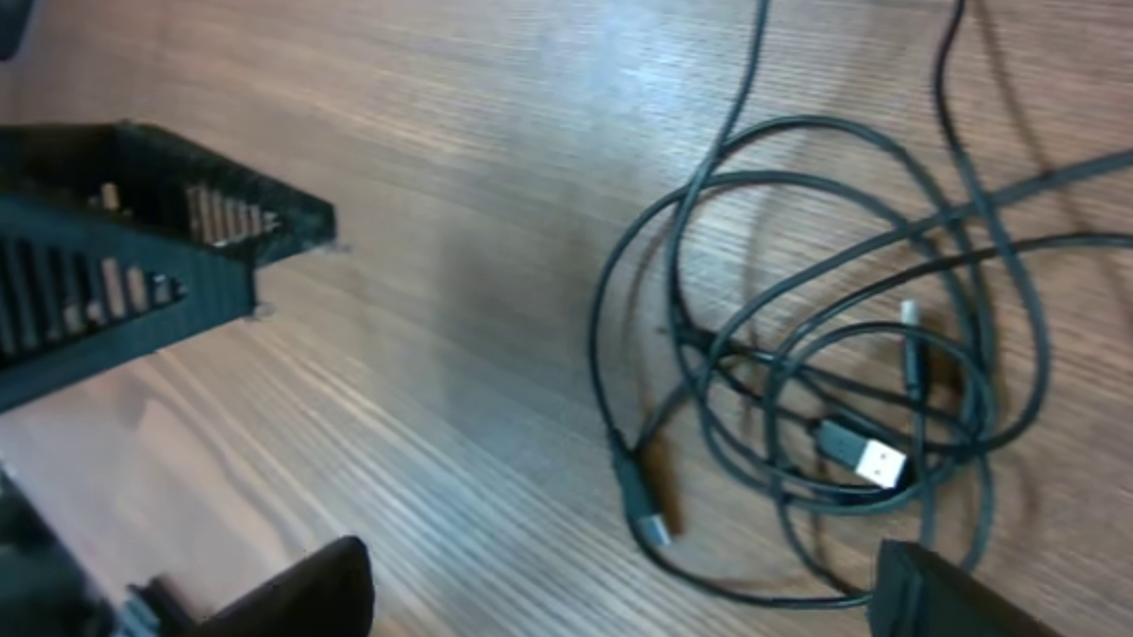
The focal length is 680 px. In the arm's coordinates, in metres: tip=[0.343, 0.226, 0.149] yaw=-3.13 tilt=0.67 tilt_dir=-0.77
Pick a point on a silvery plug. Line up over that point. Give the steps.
Silvery plug: at (882, 459)
Going straight down, the gripper lands at: (855, 442)
Error right in the picture ≈ 0.009 m
Error up in the picture ≈ -0.005 m
Picture right, in the arm's axes = (cos(yaw), sin(yaw)) = (cos(-3.13), sin(-3.13)) = (-1.000, -0.012)
Picture up, in the arm's axes = (-sin(yaw), cos(yaw)) = (0.012, -1.000)
Move = error right · picture right + error up · picture up = 0.009 · (-1.000, -0.012) + (-0.005) · (0.012, -1.000) = (-0.009, 0.005) m
Target = tip + move = (0.343, 0.226) + (-0.009, 0.005) = (0.334, 0.231) m
Distance to move = √((-0.009)² + 0.005²) = 0.010 m
Lined up before moving (within 0.02 m)? 0.010 < 0.02, so yes
